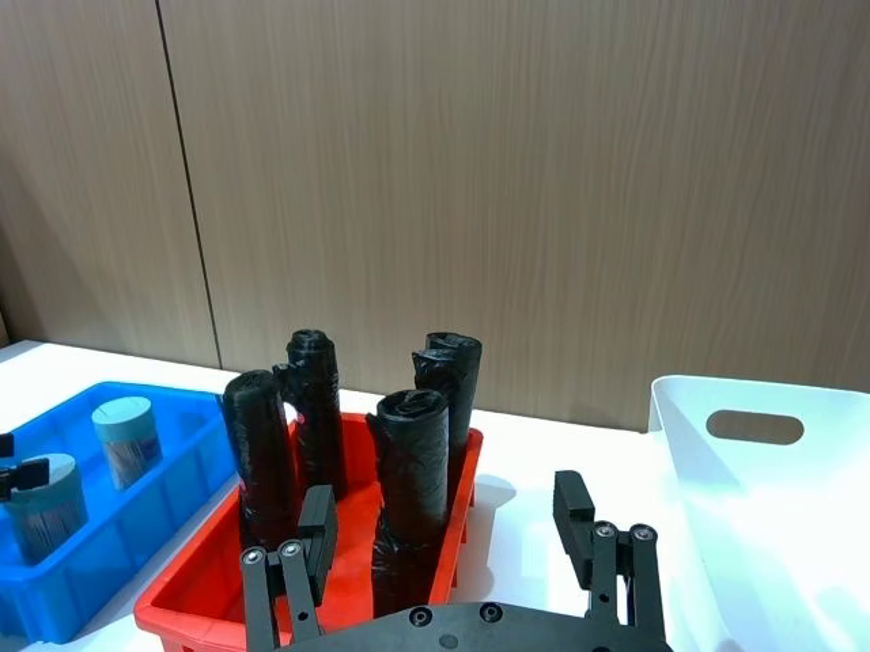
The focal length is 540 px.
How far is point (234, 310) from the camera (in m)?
0.728
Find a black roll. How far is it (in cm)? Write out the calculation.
Pixel: (252, 406)
Edge pixels: (236, 464), (292, 456)
Span in pixels = √((292 − 236)² + (464 − 456)²) = 57 px
True span ≈ 3.8 cm
Distance from the camera = focal length × true span ÷ span in pixels = 540 × 3.8 ÷ 57 = 36.0 cm
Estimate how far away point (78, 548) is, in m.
0.362
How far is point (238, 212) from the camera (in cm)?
67.2
